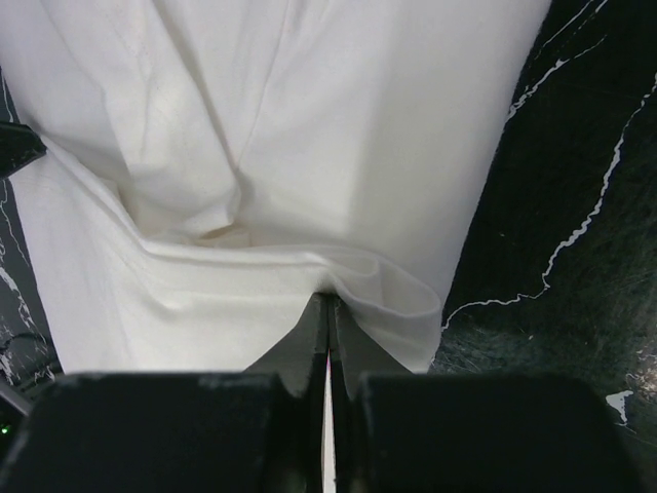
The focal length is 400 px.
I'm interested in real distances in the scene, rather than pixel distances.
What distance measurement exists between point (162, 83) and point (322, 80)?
0.065m

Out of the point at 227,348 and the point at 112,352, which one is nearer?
the point at 227,348

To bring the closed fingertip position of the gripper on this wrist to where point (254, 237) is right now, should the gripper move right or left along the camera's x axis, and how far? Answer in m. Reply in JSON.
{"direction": "left", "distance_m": 0.027}

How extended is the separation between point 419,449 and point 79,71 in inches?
7.76

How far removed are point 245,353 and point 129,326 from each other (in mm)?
78

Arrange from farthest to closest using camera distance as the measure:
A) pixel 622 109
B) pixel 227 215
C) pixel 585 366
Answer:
1. pixel 227 215
2. pixel 585 366
3. pixel 622 109

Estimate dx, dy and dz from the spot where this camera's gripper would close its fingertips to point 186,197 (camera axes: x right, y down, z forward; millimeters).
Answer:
(-56, -40, 8)

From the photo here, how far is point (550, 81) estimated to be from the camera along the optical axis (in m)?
0.096

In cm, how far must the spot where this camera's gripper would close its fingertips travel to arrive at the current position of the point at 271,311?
2.4

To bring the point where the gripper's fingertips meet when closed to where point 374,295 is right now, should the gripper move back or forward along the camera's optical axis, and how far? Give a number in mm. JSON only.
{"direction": "back", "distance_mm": 18}

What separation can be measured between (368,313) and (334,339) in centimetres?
3.2

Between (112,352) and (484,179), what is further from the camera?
(112,352)

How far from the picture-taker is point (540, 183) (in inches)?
4.18

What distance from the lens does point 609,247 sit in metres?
0.104

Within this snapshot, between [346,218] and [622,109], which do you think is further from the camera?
[346,218]

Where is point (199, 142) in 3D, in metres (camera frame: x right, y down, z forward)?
(-0.048, -0.039, 0.145)

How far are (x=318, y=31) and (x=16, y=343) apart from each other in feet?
1.331

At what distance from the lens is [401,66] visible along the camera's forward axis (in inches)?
4.17

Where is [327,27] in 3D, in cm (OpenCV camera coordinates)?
(-0.1, -6.1, 10.9)

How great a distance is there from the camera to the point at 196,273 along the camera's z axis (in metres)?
0.161

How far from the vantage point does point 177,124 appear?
0.147 m

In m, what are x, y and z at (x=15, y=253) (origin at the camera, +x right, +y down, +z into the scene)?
(-0.225, 0.002, 0.282)

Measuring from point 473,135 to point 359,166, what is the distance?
34mm

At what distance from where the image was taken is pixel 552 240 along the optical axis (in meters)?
0.110

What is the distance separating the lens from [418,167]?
0.380 feet

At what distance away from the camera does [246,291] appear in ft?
0.510

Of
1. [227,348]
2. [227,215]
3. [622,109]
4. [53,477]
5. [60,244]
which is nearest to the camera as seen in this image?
[53,477]
